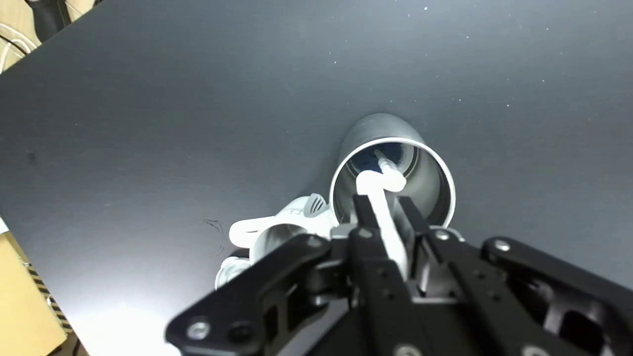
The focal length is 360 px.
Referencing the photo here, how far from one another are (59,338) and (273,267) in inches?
62.86

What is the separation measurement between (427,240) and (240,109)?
0.41 meters

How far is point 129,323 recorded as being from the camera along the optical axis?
1.939 ft

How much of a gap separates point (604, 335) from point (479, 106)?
393 mm

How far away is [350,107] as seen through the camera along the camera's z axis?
1.530ft

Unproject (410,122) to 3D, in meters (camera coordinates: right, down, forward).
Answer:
(0.116, -0.073, 0.460)

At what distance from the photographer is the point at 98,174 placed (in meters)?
0.54

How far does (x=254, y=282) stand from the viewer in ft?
0.33

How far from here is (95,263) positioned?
0.57 meters

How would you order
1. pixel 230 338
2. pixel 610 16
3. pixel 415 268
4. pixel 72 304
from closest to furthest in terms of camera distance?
1. pixel 230 338
2. pixel 415 268
3. pixel 610 16
4. pixel 72 304

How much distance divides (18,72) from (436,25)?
0.58 m

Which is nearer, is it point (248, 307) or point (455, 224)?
point (248, 307)

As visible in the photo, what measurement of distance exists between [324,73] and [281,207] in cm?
19.0

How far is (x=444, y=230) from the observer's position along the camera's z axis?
132 mm

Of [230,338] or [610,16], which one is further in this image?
[610,16]

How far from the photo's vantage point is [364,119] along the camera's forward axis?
44.8cm

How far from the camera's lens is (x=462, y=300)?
0.305 ft

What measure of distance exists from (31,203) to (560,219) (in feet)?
2.50

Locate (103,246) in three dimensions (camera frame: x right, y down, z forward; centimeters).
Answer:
(-33.4, 10.3, 56.5)

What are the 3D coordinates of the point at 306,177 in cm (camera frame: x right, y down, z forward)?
(-1.6, -0.3, 49.5)

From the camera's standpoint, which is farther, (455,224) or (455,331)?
(455,224)

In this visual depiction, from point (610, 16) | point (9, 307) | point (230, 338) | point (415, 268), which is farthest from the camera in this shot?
point (9, 307)

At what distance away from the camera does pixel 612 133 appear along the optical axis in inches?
16.92
